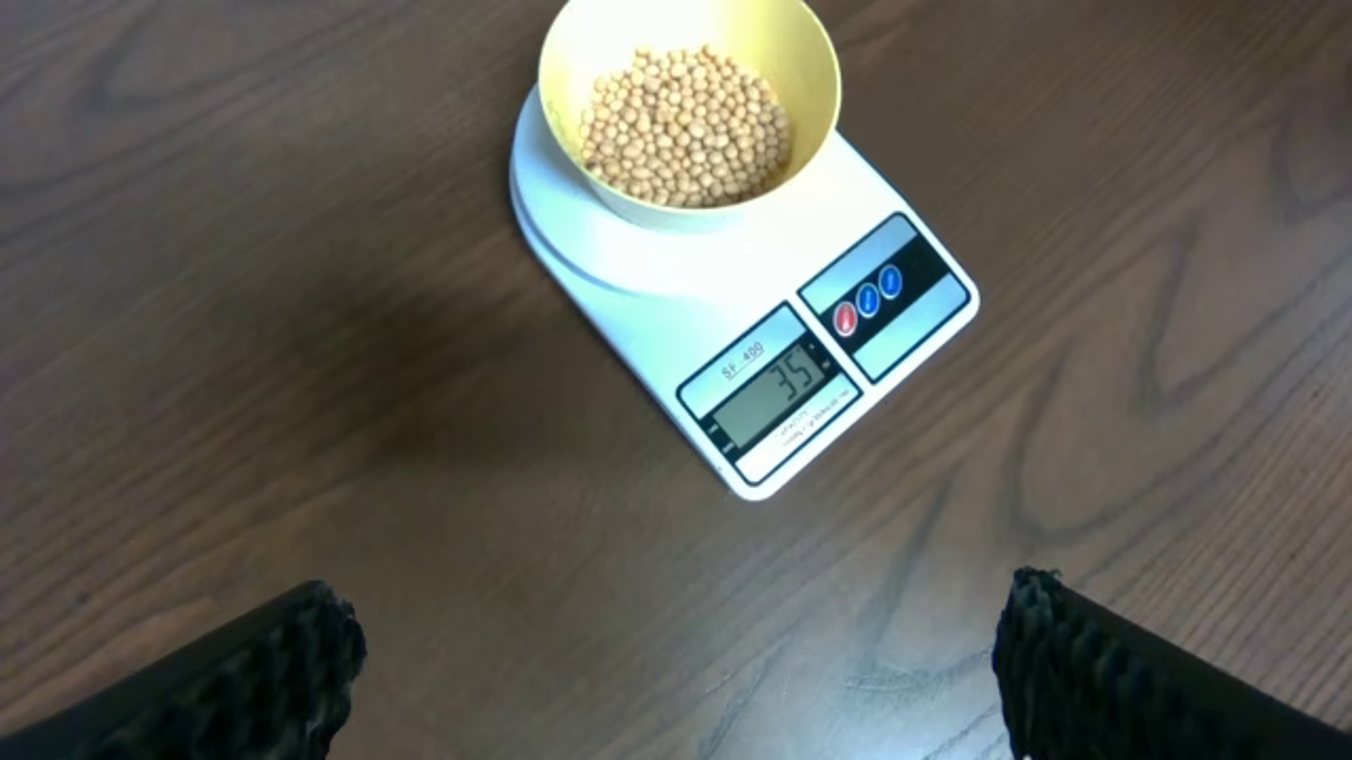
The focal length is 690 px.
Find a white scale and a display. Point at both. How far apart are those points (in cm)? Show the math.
White scale: at (772, 317), depth ≈ 30.9 cm
Display: at (782, 387), depth ≈ 30.5 cm
Offset in the image plane ≈ 3.2 cm
Depth offset = 30.9 - 30.5 = 0.4 cm
Distance = √(offset in the image plane² + depth offset²) = √(3.2² + 0.4²) = 3.2 cm
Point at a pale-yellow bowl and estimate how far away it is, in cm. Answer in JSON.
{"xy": [767, 32], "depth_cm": 29.7}
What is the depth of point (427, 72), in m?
0.36
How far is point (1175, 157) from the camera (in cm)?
36.5
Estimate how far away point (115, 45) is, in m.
0.36
